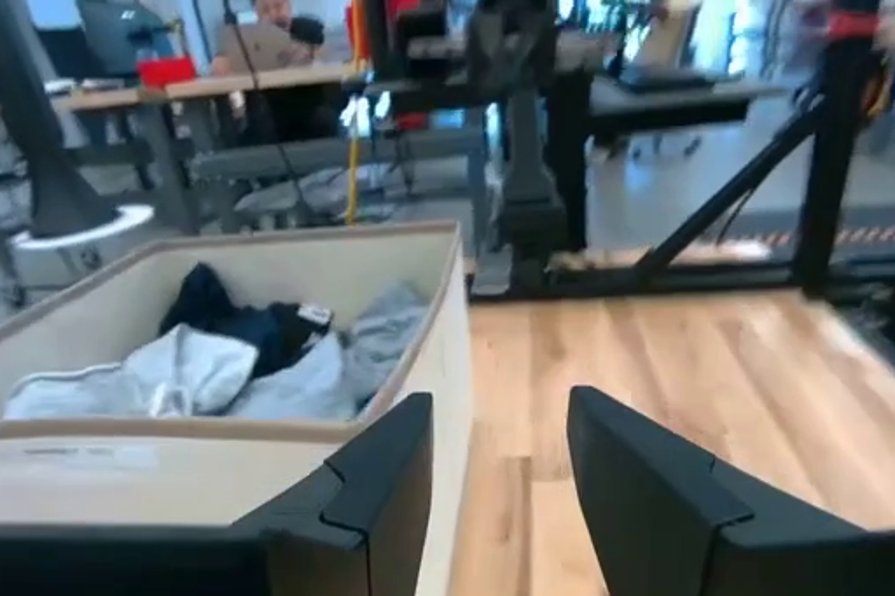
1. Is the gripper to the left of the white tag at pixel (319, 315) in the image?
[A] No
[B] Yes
[A] No
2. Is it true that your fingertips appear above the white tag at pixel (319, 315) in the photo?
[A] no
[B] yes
[A] no
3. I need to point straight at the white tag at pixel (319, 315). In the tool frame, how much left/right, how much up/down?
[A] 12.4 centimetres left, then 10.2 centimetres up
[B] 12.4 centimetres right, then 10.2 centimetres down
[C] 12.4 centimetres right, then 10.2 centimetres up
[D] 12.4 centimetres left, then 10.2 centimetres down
[D] 12.4 centimetres left, then 10.2 centimetres down
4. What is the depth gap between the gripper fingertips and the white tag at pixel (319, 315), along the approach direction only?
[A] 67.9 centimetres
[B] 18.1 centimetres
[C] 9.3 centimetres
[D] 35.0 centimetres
[D] 35.0 centimetres
